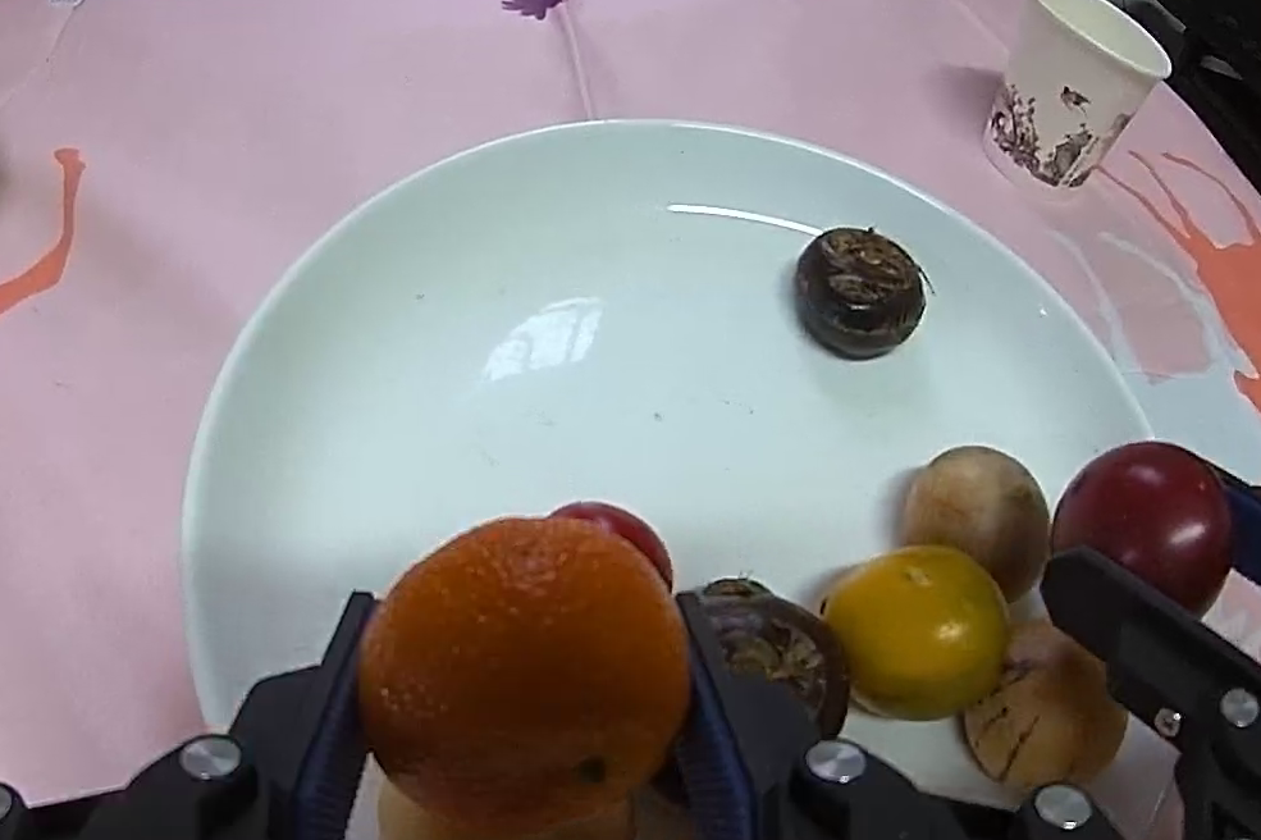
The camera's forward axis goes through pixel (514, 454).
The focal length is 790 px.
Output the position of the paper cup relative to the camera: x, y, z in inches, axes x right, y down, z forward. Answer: (8.5, -5.2, 8.8)
